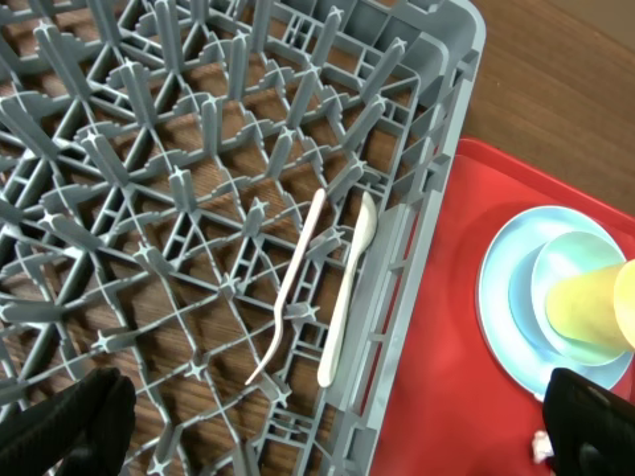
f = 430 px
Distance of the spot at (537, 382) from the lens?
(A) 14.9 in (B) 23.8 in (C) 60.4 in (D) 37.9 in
A
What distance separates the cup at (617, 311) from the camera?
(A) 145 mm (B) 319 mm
B
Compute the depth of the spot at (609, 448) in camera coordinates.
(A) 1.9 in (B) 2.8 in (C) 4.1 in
B
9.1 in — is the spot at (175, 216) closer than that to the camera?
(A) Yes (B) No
B
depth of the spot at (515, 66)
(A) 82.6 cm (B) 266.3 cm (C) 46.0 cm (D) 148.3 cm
C
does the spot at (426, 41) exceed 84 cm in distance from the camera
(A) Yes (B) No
B
